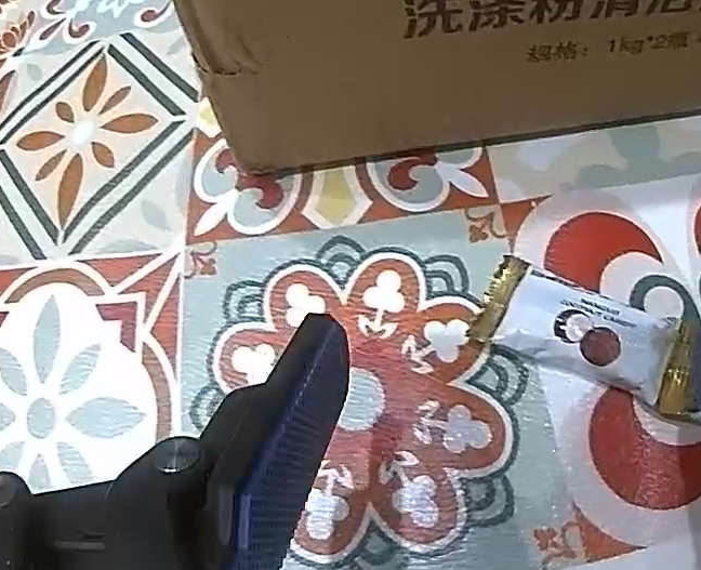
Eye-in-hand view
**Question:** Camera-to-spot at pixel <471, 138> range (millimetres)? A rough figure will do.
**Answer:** 186 mm

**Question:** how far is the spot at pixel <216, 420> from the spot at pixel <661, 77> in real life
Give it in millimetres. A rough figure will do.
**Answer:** 147 mm

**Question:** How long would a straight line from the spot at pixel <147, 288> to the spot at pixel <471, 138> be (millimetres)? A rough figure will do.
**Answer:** 104 mm

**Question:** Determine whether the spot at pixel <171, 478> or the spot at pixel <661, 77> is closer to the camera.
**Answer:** the spot at pixel <171, 478>

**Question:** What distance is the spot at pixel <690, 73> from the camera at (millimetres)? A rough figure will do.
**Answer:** 163 mm

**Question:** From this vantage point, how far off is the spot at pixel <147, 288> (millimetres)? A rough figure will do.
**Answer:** 188 mm

